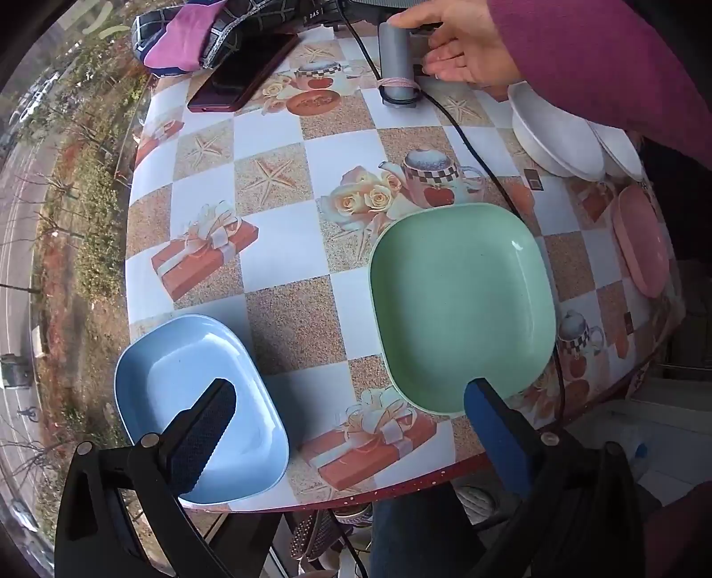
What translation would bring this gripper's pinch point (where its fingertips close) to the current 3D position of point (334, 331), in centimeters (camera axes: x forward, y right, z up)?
(5.6, -1.0, 1.5)

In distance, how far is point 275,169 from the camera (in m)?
0.201

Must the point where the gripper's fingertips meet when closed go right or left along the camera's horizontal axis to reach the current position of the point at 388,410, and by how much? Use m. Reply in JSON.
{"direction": "right", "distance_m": 0.027}

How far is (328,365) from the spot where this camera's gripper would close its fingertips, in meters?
0.056

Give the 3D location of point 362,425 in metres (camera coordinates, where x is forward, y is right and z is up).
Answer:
(0.178, 0.009, -0.086)

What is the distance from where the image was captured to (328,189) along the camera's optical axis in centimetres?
19.5

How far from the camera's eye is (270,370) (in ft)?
0.616

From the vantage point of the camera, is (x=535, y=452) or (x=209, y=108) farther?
(x=209, y=108)

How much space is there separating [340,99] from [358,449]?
29.4 centimetres

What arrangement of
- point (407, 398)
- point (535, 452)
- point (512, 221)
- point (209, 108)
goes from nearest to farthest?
point (535, 452)
point (407, 398)
point (512, 221)
point (209, 108)

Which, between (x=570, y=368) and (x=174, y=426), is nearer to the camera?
(x=174, y=426)

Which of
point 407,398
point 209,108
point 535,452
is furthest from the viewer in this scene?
point 209,108

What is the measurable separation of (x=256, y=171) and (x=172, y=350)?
164 millimetres

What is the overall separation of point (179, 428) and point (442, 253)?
0.595ft

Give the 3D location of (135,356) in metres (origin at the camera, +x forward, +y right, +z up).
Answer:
(0.173, -0.177, -0.044)

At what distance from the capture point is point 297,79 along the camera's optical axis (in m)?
0.209

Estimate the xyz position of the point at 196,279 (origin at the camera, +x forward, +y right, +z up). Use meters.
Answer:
(0.199, -0.126, 0.019)

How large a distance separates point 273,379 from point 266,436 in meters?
0.045

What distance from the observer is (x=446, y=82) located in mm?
193

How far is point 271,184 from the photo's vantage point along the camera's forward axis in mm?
200

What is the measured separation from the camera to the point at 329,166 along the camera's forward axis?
196 mm

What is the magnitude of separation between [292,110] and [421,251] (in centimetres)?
17.9

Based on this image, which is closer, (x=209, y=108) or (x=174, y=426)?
(x=174, y=426)

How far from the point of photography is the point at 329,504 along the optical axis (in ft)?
0.572

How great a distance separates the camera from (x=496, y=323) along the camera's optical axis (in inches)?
6.86

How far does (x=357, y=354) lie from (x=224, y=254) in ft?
0.421

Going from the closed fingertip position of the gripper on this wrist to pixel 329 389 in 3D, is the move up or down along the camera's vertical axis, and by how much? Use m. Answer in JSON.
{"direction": "down", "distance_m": 0.025}
